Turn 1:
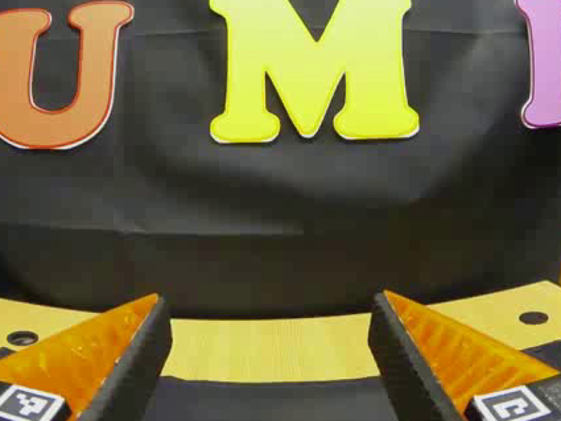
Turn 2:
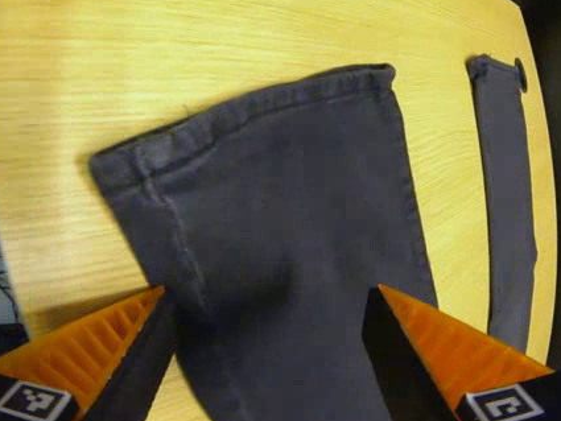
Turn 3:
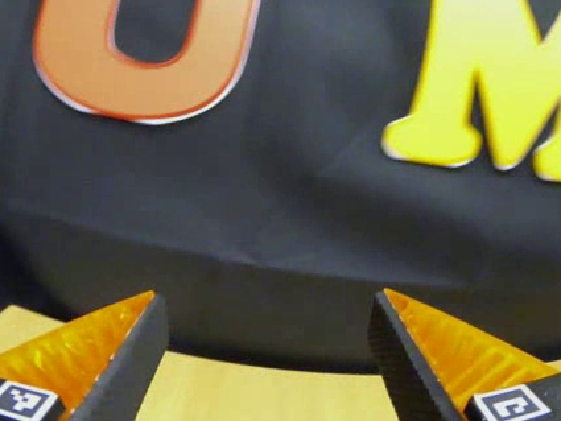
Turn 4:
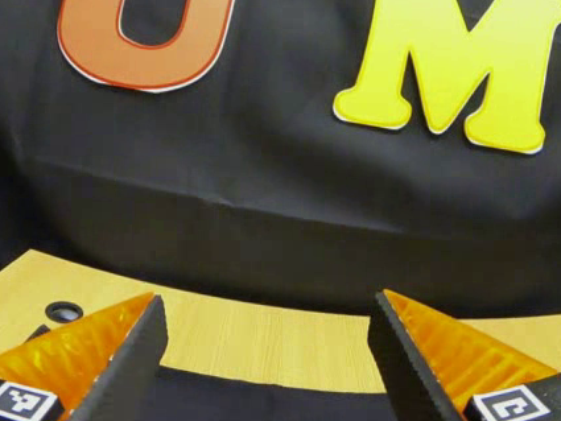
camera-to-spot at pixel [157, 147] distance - 575 millimetres
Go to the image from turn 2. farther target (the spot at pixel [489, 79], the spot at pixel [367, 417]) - the spot at pixel [489, 79]
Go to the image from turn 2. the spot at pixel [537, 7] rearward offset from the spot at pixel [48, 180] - 424 millimetres
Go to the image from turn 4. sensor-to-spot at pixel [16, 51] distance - 530 millimetres
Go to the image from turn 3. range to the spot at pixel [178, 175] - 448 millimetres
